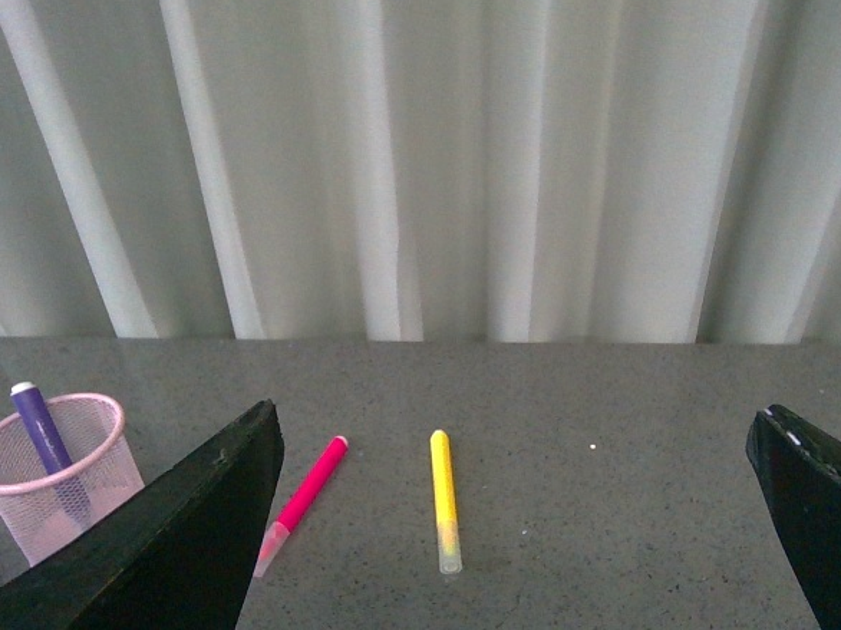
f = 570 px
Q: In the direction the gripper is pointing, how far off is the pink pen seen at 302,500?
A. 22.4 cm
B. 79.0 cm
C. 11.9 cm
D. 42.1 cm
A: A
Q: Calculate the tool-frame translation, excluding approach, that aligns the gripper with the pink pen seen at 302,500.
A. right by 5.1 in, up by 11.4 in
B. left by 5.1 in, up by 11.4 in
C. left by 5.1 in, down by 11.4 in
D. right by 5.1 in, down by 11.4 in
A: C
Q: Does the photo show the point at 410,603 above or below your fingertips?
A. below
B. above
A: A
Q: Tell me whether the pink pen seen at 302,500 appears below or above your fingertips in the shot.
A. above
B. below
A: B
